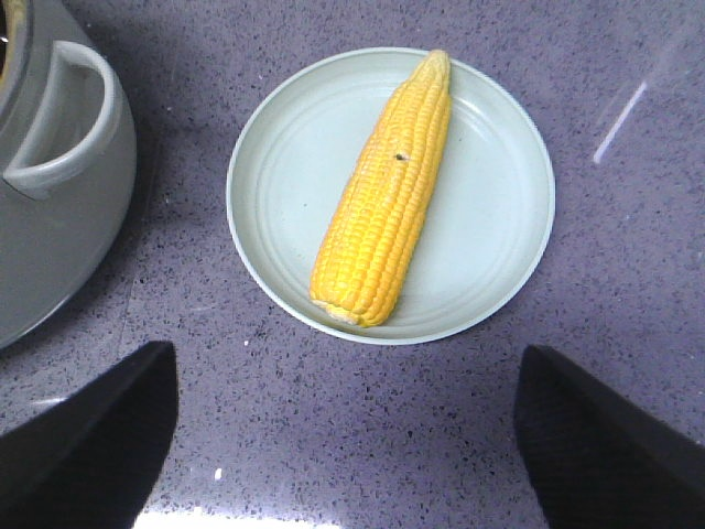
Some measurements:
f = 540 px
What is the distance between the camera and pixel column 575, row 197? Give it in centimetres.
35.7 centimetres
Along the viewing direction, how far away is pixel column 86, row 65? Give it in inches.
10.2 inches
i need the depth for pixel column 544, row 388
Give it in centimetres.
10.9 centimetres
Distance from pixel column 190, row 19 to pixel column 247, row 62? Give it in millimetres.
61 millimetres
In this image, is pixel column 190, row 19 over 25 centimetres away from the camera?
yes
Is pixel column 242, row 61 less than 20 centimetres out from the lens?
no
